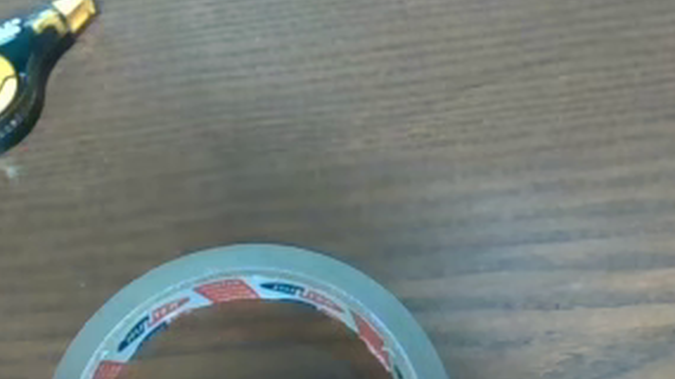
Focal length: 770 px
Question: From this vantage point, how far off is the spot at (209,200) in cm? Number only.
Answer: 21.0

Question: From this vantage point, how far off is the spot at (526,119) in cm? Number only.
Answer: 22.2

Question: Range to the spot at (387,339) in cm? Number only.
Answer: 17.5

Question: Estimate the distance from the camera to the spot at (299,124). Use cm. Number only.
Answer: 22.4

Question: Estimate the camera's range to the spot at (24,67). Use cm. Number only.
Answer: 22.9

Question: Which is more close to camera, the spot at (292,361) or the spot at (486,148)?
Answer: spot at (292,361)

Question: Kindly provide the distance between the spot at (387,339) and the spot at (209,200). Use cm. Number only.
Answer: 6.6

